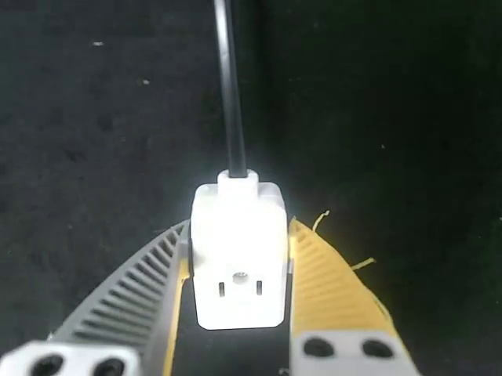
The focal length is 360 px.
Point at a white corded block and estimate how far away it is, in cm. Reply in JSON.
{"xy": [238, 221], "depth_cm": 11.1}
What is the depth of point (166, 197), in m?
0.14
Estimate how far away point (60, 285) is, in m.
0.16
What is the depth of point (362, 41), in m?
0.12
